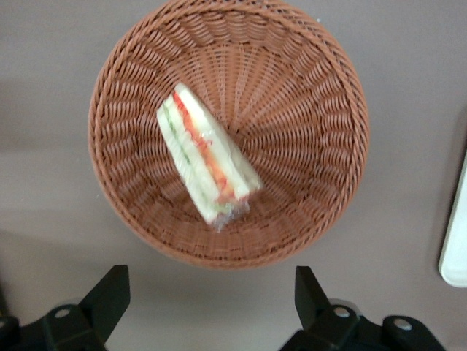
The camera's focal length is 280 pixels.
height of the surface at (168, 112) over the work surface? It's 1.8 inches up.
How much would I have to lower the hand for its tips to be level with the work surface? The tips are 8.1 inches up.
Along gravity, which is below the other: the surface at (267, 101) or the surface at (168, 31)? It's the surface at (267, 101).
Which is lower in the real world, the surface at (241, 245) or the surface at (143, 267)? It's the surface at (143, 267).
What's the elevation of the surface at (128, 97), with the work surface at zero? It's 1.1 inches up.
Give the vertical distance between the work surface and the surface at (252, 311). It's 0.0 inches up.
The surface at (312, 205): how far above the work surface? It's 1.4 inches up.
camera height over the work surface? The camera is at 13.6 inches.
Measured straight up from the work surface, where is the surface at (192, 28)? It's 1.4 inches up.
